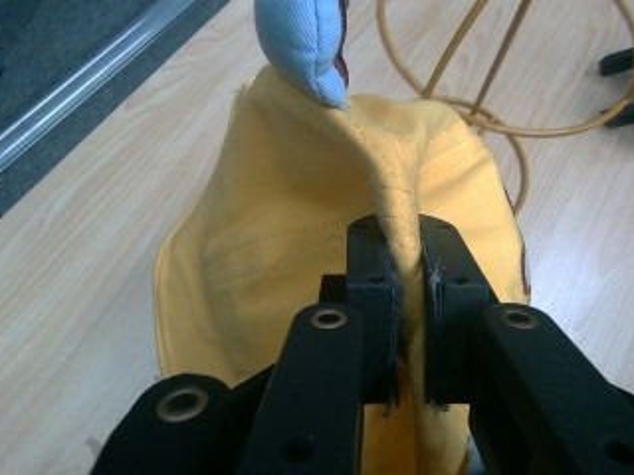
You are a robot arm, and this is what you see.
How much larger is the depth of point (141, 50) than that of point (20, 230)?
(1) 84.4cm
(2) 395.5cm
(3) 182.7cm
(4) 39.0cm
(1) 84.4cm
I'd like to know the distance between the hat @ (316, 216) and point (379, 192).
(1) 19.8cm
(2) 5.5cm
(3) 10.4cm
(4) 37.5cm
(2) 5.5cm
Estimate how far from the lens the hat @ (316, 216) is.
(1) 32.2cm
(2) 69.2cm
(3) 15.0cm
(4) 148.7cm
(3) 15.0cm
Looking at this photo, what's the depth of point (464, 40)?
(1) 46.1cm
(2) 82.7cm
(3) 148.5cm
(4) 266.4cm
(1) 46.1cm
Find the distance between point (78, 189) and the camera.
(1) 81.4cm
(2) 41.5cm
(2) 41.5cm
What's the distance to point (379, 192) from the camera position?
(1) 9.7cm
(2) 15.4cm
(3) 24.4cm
(1) 9.7cm
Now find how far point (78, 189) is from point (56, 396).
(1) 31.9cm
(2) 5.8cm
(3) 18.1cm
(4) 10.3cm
(3) 18.1cm
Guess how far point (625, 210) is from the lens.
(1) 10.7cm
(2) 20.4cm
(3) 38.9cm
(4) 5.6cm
(3) 38.9cm
